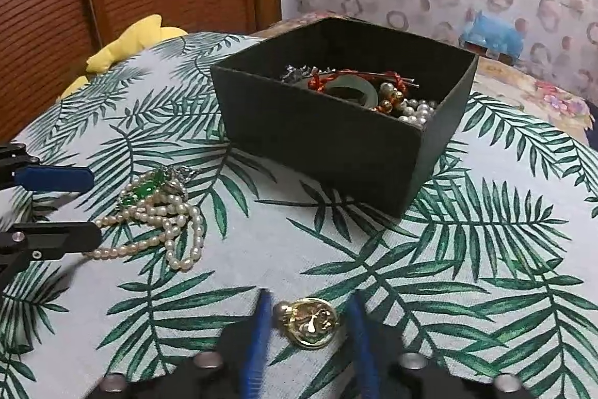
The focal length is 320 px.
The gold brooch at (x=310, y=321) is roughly 2.2 centimeters across.
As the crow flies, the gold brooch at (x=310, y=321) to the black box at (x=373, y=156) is 7.6 centimeters.
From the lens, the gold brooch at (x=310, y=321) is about 12.3 centimeters away.
